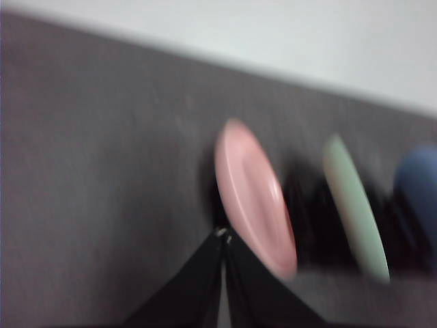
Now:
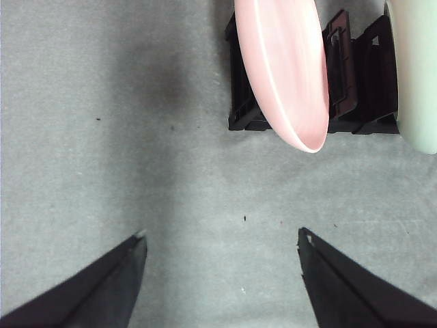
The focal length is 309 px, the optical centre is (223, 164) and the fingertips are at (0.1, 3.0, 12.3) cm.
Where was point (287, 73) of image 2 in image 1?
[257, 215]
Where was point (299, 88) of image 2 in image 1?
[268, 227]
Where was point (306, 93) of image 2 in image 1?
[274, 232]
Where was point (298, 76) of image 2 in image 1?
[266, 219]
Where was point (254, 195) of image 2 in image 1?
out of view
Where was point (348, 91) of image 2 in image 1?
[307, 232]
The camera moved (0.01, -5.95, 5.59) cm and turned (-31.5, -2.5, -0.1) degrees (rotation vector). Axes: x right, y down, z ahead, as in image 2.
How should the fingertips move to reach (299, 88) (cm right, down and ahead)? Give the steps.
In image 1: (268, 227)
Lens distortion: small
Without the rotation = (268, 227) rotated by (31.5, 2.5, 0.1) degrees = (284, 52)
Disparity in y = 52 - 88 = -36 px
Pixels from centre = 52 - 164 = -112 px
Depth = (focal length * move down - pixels from centre * move ahead) / disparity = (309 * (-5.95) - (-112) * 5.59) / (-36) = (-1838.55 - (-626.08)) / (-36) = -1212.47 / (-36) = 33.7 cm
Right of the camera = (x - centre x) * depth / focal length = (299 - 223) * 33.7 / 309 = 8.3 cm
Down from the camera = (y - centre y) * depth / focal length = (88 - 164) * 33.7 / 309 = -8.3 cm
Offset = (right, down, depth) - fingertips = (8.3, -8.3, 33.7) - (0.1, 3.0, 12.3) = (8.2, -11.3, 21.4) cm
Would closing now pinch that exact spot? no
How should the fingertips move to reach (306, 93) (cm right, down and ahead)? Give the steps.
In image 1: (274, 232)
Lens distortion: small
Without the rotation = (274, 232) rotated by (31.5, 2.5, 0.1) degrees = (290, 57)
Disparity in y = 57 - 93 = -36 px
Pixels from centre = 57 - 164 = -107 px
Depth = (focal length * move down - pixels from centre * move ahead) / disparity = (309 * (-5.95) - (-107) * 5.59) / (-36) = (-1838.55 - (-598.13)) / (-36) = -1240.42 / (-36) = 34.5 cm
Right of the camera = (x - centre x) * depth / focal length = (306 - 223) * 34.5 / 309 = 9.3 cm
Down from the camera = (y - centre y) * depth / focal length = (93 - 164) * 34.5 / 309 = -7.9 cm
Offset = (right, down, depth) - fingertips = (9.3, -7.9, 34.5) - (0.1, 3.0, 12.3) = (9.2, -10.9, 22.2) cm
Would closing now pinch that exact spot? no
